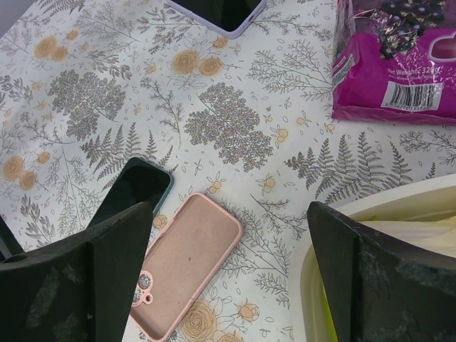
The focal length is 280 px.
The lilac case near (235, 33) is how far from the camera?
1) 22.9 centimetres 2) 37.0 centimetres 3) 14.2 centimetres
2
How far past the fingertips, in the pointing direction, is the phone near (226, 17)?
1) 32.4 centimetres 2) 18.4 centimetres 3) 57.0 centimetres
1
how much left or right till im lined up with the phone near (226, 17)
Left 0.2 centimetres
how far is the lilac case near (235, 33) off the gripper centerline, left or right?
Right 0.9 centimetres
